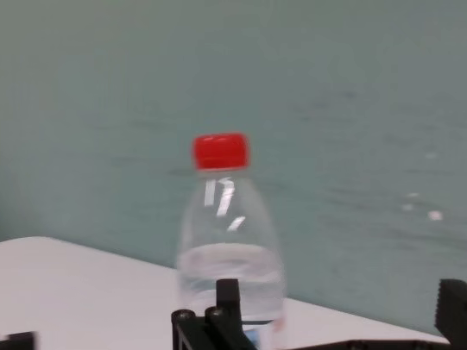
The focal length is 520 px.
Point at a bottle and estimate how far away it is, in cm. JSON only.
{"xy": [225, 251], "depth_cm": 28.7}
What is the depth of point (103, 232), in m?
0.863
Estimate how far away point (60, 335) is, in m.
0.571
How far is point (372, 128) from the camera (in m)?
0.528
